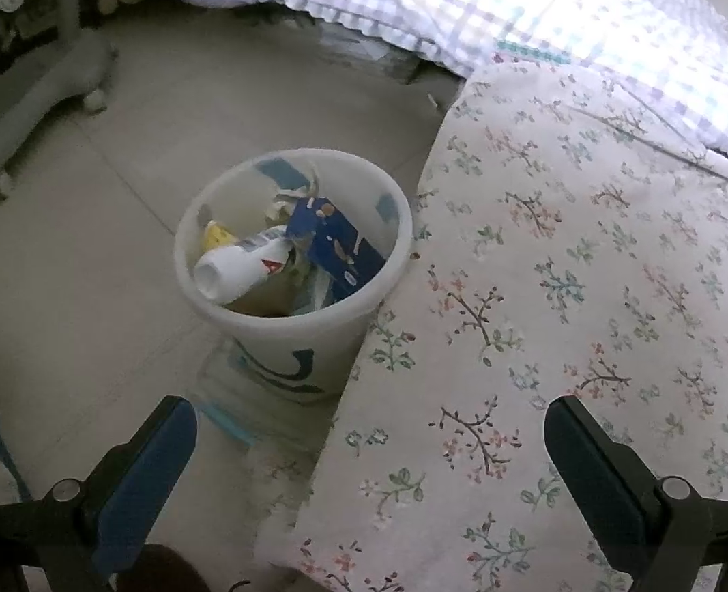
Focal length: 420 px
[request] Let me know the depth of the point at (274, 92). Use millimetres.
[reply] about 894 mm
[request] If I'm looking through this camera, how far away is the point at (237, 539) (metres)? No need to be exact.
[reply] about 0.45 m
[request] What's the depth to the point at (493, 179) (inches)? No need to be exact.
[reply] about 14 in
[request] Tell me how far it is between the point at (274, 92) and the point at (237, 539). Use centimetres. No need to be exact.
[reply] about 90 cm
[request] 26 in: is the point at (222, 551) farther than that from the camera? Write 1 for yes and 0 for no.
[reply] 0
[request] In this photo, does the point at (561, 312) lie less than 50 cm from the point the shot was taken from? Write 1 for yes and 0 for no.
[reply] 1
